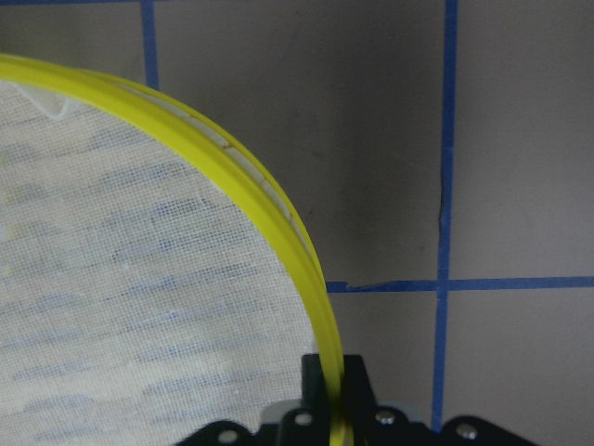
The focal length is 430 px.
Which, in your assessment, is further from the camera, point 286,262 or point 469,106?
point 469,106

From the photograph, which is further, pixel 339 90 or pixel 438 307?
pixel 438 307

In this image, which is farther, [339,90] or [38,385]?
[339,90]

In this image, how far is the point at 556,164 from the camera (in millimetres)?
355

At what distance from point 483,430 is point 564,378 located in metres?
0.361

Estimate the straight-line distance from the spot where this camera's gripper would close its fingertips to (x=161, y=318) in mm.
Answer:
69

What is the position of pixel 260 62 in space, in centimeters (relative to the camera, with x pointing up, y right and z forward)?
(12.4, -3.3, 33.7)

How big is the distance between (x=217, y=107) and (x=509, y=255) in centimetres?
27.5

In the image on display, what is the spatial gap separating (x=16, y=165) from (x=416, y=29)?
294 mm

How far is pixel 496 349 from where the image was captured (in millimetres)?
386

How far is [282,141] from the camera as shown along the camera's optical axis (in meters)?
0.349

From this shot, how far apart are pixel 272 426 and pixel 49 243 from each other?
0.356ft

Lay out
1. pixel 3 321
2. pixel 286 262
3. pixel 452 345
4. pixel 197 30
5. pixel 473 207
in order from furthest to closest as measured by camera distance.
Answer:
pixel 452 345
pixel 473 207
pixel 197 30
pixel 3 321
pixel 286 262

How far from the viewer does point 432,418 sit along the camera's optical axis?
398 millimetres

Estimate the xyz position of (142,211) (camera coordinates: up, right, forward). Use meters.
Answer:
(0.003, -0.058, 0.156)

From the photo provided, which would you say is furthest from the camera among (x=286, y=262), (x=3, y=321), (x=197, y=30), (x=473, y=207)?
(x=473, y=207)

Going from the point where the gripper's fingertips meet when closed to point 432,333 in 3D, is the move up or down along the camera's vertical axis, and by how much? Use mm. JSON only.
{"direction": "down", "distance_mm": 40}

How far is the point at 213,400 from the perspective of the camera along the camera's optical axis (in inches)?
6.68

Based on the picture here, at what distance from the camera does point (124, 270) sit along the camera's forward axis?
16.3cm

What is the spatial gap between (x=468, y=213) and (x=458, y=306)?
83mm

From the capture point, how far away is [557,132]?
1.149ft

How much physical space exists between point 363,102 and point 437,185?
0.092 m

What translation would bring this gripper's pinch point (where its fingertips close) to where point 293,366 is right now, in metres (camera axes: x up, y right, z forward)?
(0.005, -0.014, 0.002)

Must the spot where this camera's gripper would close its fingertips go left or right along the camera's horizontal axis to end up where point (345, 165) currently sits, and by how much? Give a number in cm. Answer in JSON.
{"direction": "right", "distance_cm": 2.5}

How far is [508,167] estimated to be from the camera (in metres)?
0.355

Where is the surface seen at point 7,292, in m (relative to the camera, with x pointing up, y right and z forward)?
(-0.028, -0.114, 0.165)

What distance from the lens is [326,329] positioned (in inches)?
5.27
